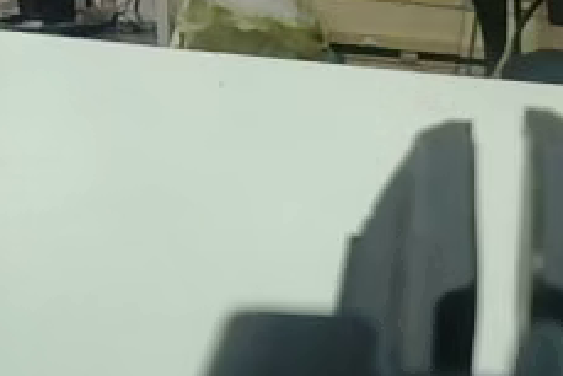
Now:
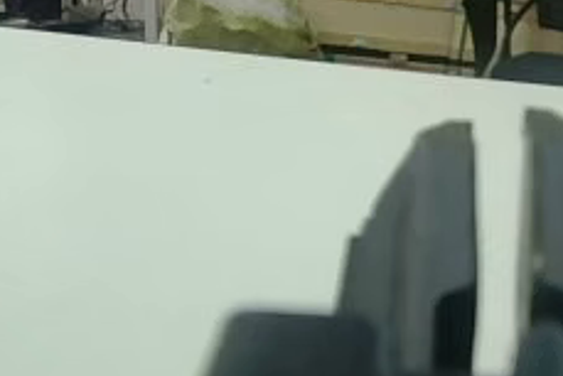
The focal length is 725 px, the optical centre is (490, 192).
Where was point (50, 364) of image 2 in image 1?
[60, 371]
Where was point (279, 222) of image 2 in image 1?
[288, 225]
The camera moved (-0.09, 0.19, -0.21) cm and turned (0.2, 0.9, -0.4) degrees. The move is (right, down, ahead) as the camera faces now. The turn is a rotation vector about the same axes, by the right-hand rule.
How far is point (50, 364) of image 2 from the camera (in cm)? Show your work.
In image 1: (60, 371)
Lens distortion: small
With the camera's turn undone = (60, 371) rotated by (-0.2, -0.9, 0.4) degrees = (43, 372)
Shift in y = 372 - 364 = 8 px, too small to triangulate
Depth ≈ 22.3 cm
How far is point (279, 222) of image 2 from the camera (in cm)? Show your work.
In image 1: (288, 225)
Lens distortion: small
With the camera's turn undone = (288, 225) rotated by (-0.2, -0.9, 0.4) degrees = (275, 226)
Shift in x = 275 - 279 = -4 px, too small to triangulate
Depth ≈ 33.9 cm
